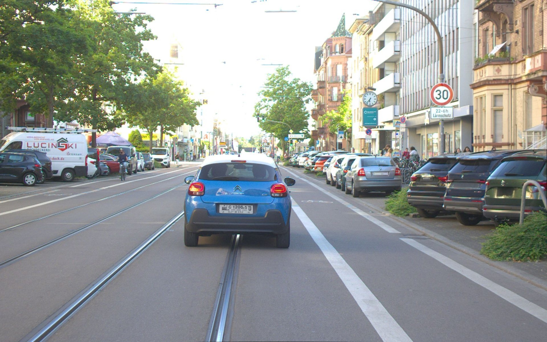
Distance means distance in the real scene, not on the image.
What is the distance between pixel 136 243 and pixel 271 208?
8.89 feet

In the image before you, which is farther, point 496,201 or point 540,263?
point 496,201

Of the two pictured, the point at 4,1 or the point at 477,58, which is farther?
the point at 477,58

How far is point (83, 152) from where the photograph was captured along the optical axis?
48851mm

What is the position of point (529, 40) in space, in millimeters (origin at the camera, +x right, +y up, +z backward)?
(11951, 5865, -45256)

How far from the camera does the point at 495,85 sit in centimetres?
4680

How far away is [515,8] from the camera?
46.8m

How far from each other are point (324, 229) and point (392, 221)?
3.89 metres

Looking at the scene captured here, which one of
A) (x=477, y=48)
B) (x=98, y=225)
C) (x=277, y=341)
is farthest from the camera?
(x=477, y=48)

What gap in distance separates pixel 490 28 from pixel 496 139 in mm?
8811

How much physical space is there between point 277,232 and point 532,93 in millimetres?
32474

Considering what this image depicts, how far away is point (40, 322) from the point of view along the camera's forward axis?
28.5 ft

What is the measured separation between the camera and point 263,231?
1476 cm

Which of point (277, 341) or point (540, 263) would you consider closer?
point (277, 341)

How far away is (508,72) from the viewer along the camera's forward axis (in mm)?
46459

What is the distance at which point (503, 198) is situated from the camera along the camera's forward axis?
17.9 metres

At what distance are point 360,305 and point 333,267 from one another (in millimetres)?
3287

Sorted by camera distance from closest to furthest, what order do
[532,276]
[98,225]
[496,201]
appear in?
[532,276] < [496,201] < [98,225]

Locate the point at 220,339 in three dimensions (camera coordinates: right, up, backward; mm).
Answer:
(-429, -1423, -8149)

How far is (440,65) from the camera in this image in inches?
2710

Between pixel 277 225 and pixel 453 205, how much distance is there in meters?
7.09

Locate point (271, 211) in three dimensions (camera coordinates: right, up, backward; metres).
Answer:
(0.00, -0.66, -14.77)

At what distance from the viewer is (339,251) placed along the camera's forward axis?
51.2ft
